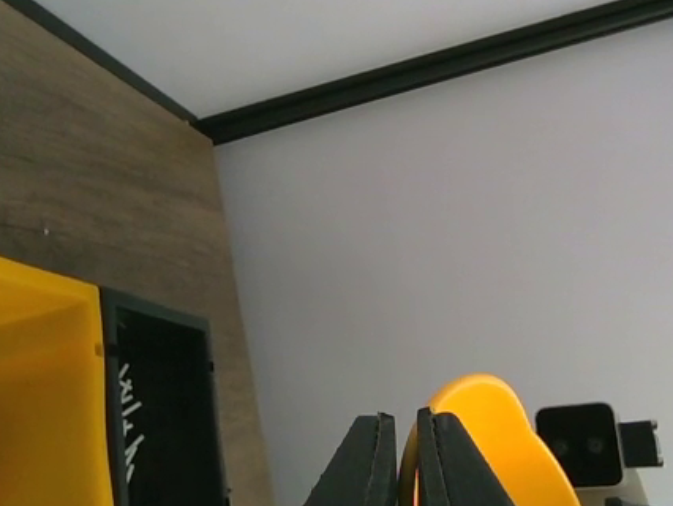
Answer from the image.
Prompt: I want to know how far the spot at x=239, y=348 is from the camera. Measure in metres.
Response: 0.693 metres

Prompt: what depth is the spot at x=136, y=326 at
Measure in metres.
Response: 0.399 metres

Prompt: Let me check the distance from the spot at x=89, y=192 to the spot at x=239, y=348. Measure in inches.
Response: 10.3 inches

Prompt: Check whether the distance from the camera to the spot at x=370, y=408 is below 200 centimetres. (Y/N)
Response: Y

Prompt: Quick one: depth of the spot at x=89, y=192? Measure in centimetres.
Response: 49.8 centimetres

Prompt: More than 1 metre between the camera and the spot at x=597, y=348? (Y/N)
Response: N

